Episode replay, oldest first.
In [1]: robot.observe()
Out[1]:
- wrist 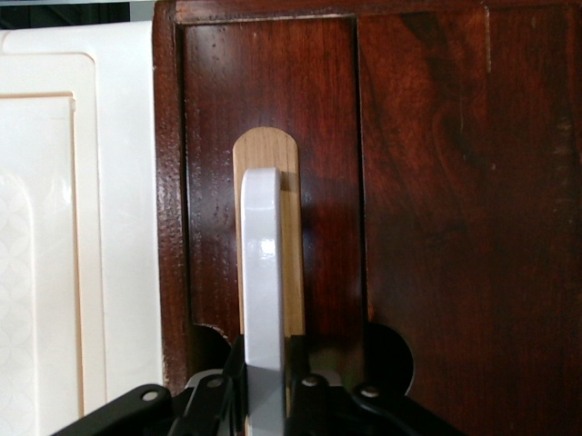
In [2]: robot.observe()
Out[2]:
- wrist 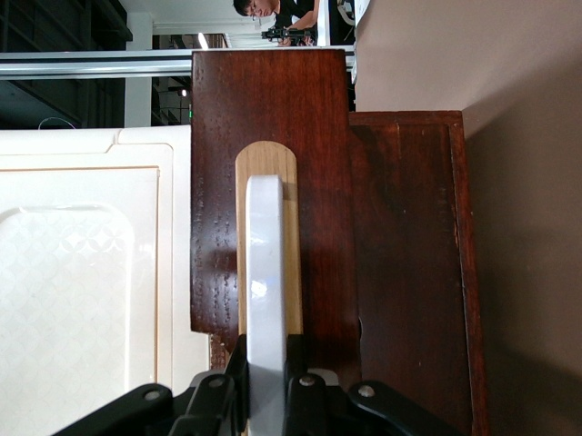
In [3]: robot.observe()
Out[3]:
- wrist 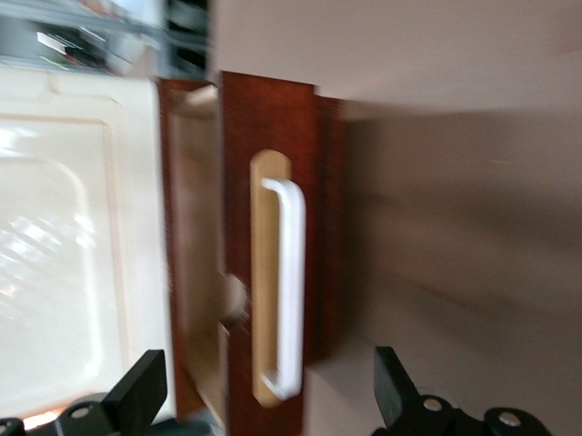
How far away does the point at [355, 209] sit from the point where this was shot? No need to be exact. 0.40 m.
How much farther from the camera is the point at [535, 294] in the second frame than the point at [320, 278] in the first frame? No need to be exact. 0.04 m.
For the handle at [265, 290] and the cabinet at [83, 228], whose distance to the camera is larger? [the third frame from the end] The cabinet.
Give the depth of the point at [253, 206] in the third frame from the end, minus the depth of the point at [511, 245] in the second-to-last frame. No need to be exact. -0.09 m.
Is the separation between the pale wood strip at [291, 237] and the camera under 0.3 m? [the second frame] Yes.
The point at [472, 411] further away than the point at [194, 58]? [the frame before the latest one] Yes.
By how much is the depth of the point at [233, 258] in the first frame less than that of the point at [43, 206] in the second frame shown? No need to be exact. 0.11 m.
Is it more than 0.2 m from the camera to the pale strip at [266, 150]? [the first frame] No.
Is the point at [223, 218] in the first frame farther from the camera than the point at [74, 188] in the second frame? No.
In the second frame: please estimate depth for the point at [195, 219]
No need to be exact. 0.17 m.
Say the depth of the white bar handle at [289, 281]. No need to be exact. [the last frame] 0.26 m.
